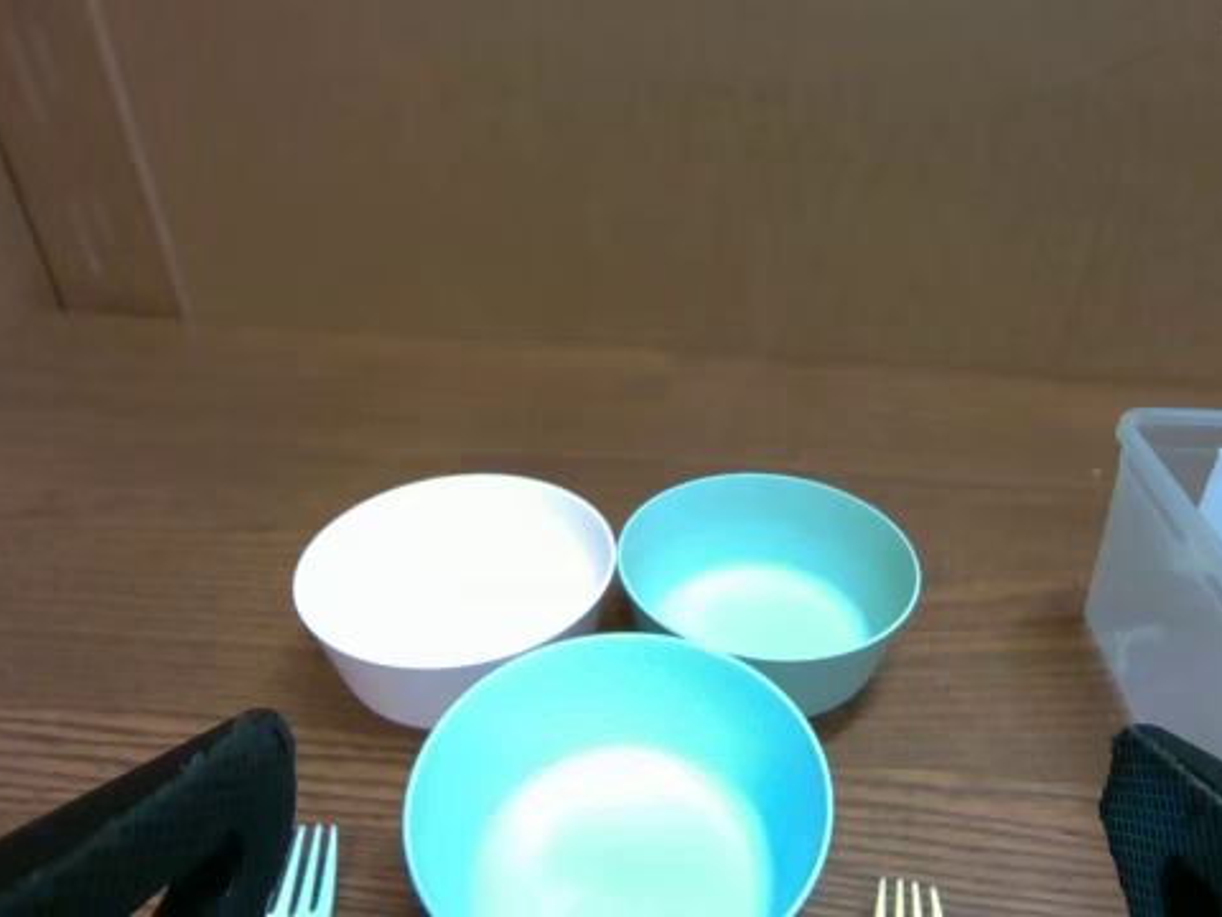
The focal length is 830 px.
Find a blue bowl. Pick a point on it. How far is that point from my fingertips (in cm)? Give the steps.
Where the fingertips would meet: at (700, 754), depth ≈ 9.5 cm
Blue bowl: at (617, 793), depth ≈ 27.8 cm
Ahead = object depth - fingertip depth = 27.8 - 9.5 = 18.3 cm
Right of the fingertips ≈ -3.0 cm
Down from the fingertips ≈ 7.8 cm
Straight-line distance = √(ahead² + right² + down²) = √(18.3² + (-3.0)² + 7.8²) = 20.1 cm
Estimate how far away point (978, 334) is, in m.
0.60
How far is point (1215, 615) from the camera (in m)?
0.27
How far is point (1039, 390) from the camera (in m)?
0.59
